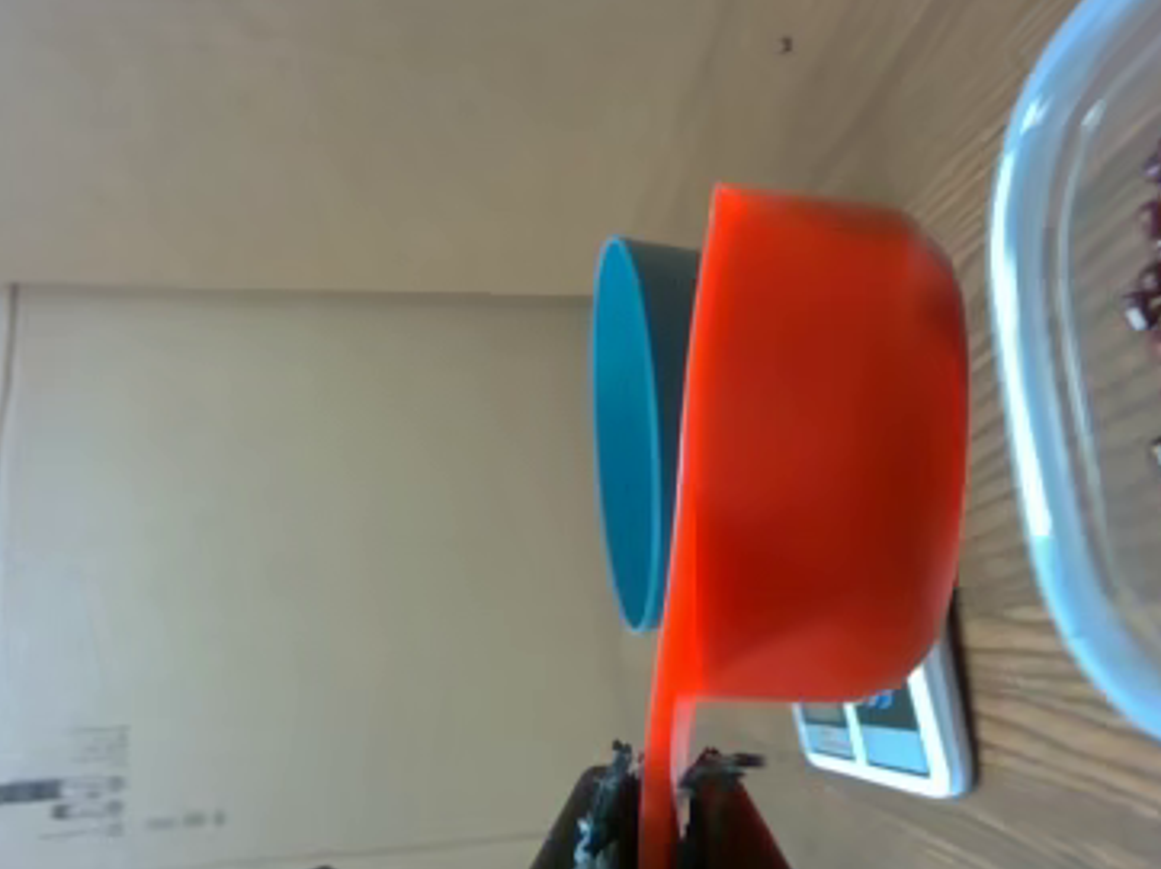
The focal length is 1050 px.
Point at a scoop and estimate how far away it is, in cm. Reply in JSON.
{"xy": [813, 556], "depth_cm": 9.2}
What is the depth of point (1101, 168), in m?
0.177
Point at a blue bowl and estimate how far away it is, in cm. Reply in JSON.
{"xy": [643, 270], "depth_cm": 38.4}
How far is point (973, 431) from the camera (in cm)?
36.2
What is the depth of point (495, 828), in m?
1.162
